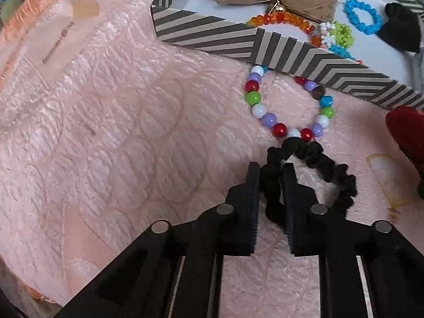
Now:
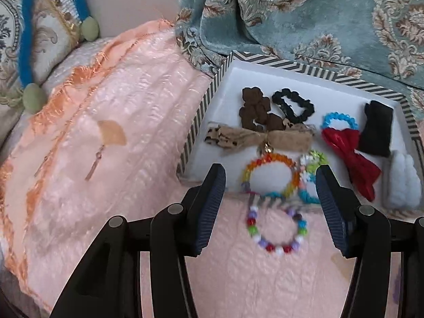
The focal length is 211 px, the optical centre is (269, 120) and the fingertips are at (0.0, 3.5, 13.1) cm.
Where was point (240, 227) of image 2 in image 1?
[235, 95]
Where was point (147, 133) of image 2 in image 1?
[125, 0]
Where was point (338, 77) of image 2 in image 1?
out of view
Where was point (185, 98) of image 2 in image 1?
out of view
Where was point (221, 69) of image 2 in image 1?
out of view
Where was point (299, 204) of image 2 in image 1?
[328, 54]
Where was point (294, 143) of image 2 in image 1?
[313, 4]
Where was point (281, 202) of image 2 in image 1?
[302, 51]
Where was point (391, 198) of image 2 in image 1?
out of view
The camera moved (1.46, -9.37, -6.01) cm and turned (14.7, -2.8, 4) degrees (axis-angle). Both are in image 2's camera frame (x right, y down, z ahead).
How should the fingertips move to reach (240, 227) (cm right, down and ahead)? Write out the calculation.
Same point in image 1: (235, 95)
Lens distortion: too large to triangulate
Estimated depth ≈ 20.3 cm
Right of the camera ≈ -3.1 cm
Down from the camera ≈ 11.4 cm
Offset = (right, down, depth) - fingertips = (-3.1, 11.4, 20.3) - (0.0, 3.5, 13.1) = (-3.1, 7.9, 7.2) cm
Between the fingers? no
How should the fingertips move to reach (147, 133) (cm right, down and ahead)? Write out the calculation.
Same point in image 1: (125, 0)
Lens distortion: too large to triangulate
Estimated depth ≈ 26.3 cm
Right of the camera ≈ -17.3 cm
Down from the camera ≈ 1.9 cm
Offset = (right, down, depth) - fingertips = (-17.3, 1.9, 26.3) - (0.0, 3.5, 13.1) = (-17.3, -1.6, 13.2) cm
Between the fingers? no
